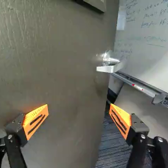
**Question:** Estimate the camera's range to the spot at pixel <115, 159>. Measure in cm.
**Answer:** It's about 83.6 cm away.

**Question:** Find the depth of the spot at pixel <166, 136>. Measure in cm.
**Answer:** 73.0 cm, roughly.

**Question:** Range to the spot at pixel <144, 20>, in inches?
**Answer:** The depth is 30.3 in.

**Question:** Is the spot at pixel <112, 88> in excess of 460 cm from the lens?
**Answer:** nope

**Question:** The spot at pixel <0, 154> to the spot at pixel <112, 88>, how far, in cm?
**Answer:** Straight line: 196.6 cm.

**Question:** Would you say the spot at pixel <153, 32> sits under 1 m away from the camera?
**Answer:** yep

